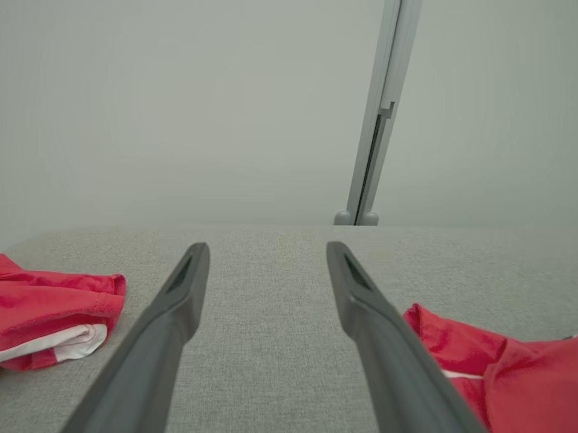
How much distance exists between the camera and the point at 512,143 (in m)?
0.717

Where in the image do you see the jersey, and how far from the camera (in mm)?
(539, 373), 176 mm

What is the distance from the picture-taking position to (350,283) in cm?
8.5

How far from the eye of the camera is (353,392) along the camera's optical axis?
0.628ft

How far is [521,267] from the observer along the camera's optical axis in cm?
34.5

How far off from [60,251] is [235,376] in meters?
0.281

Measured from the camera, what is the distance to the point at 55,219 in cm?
71.0

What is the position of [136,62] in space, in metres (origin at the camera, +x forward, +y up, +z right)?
(0.577, 0.307, -0.302)

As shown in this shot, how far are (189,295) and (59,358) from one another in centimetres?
19.4

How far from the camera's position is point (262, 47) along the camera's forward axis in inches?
23.18

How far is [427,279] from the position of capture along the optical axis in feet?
1.012

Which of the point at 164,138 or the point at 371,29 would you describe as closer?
the point at 371,29

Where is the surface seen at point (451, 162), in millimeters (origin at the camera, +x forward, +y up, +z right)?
(729, 129, 392)

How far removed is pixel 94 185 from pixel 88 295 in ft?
1.917

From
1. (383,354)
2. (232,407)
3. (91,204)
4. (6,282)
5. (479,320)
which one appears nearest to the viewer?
(383,354)

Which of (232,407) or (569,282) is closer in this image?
(232,407)

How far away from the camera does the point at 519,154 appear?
73.1cm

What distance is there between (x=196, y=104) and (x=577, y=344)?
0.664 meters
